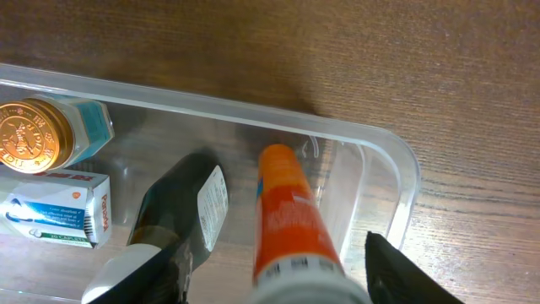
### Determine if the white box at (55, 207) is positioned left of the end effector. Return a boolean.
True

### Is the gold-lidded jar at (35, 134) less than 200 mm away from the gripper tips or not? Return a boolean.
True

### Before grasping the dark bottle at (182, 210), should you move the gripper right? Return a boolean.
False

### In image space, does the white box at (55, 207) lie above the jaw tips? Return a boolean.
True.

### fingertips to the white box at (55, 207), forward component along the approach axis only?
70 mm.

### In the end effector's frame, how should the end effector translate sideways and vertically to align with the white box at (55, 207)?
Left 136 mm and down 34 mm.

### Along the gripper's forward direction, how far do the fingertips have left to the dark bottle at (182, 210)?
36 mm.

